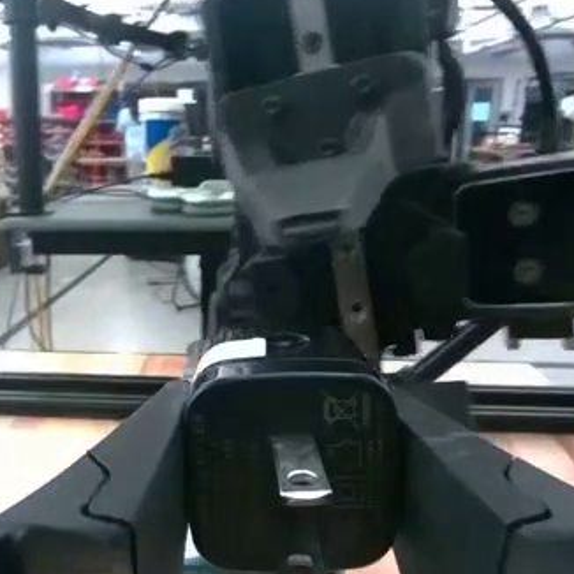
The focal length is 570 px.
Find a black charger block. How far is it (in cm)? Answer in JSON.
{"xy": [291, 455], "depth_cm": 8.3}
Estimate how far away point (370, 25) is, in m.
0.16
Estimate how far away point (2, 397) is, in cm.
63.7
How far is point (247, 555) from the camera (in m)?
0.09
